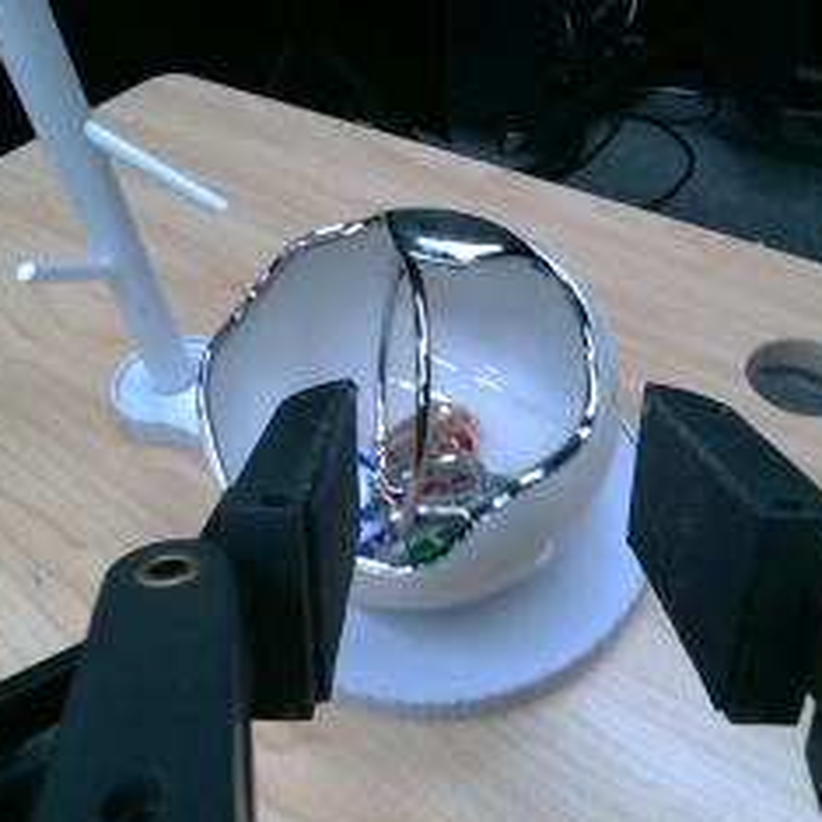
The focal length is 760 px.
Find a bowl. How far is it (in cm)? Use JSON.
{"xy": [480, 411], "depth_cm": 29.6}
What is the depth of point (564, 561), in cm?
27.3
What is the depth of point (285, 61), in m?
1.461
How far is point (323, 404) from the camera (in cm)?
10.0
